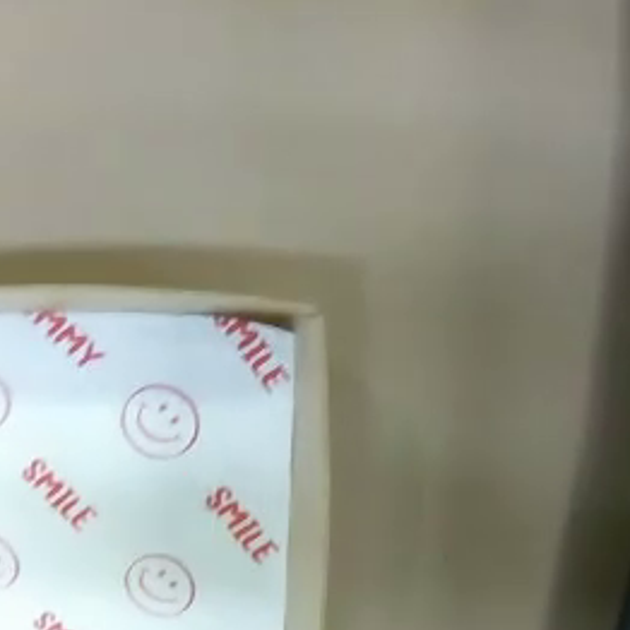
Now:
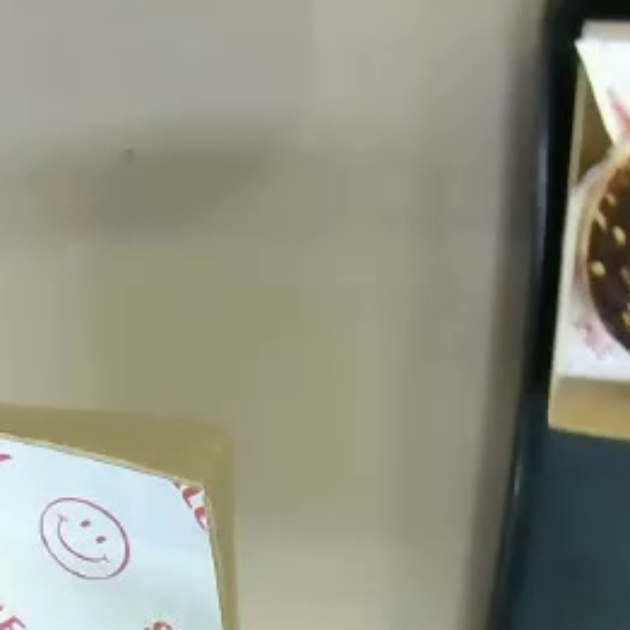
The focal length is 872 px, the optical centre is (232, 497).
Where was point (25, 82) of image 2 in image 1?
out of view
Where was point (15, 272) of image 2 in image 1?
out of view
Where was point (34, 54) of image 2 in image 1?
out of view
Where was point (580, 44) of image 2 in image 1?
out of view
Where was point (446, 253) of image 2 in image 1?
out of view
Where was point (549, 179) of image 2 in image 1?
out of view
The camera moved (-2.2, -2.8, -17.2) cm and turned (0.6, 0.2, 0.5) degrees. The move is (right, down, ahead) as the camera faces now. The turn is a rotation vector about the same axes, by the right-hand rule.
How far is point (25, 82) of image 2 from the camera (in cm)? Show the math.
Match in image 1: out of view, so can't triangulate
Depth ≈ 29.7 cm
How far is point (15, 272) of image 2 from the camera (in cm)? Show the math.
Match in image 1: out of view, so can't triangulate
Depth ≈ 33.1 cm
